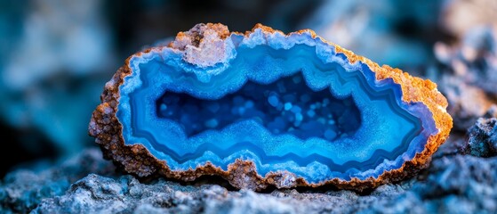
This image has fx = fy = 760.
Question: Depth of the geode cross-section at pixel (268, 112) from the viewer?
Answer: 0.219 m.

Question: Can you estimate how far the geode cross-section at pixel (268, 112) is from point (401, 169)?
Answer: 0.041 m.

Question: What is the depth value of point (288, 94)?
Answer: 0.217 m.

